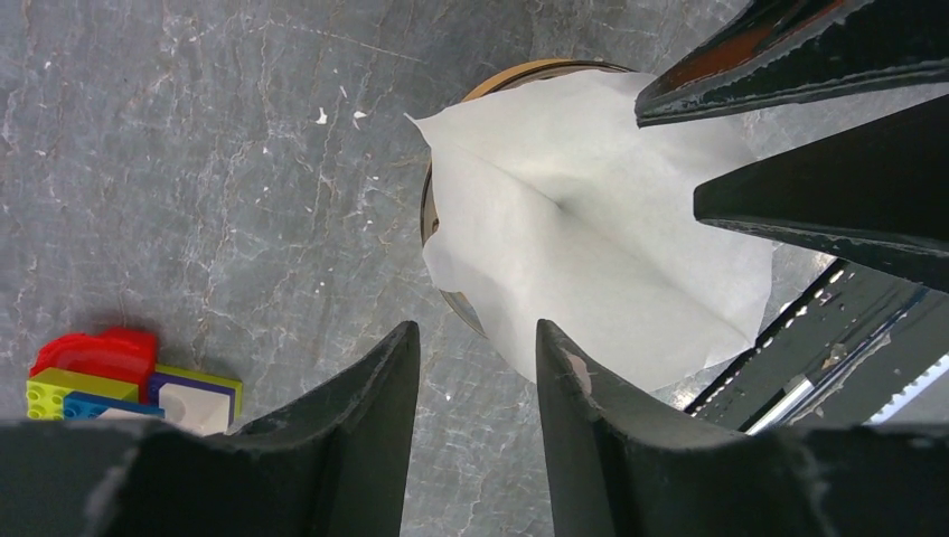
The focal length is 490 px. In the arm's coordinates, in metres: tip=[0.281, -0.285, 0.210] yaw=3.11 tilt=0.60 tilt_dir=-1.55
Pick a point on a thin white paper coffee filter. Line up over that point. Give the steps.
Thin white paper coffee filter: pixel (571, 243)
Where the gripper would land: (477, 309)
Error right in the image ≈ 0.033 m
Error up in the image ≈ 0.019 m
Image right, in the arm's axes = (cos(yaw), sin(yaw)) = (cos(3.11), sin(3.11)) = (-1.000, 0.032)
Image up, in the arm's axes = (-sin(yaw), cos(yaw)) = (-0.032, -1.000)
Move = error right × image right + error up × image up = 0.033 × (-1.000, 0.032) + 0.019 × (-0.032, -1.000) = (-0.034, -0.018) m
Target = tip + move = (0.281, -0.285) + (-0.034, -0.018) = (0.247, -0.303) m
Distance to move = √((-0.034)² + (-0.018)²) = 0.038 m
Lined up before the move (within 0.02 m)? 0.038 ≥ 0.02, so no
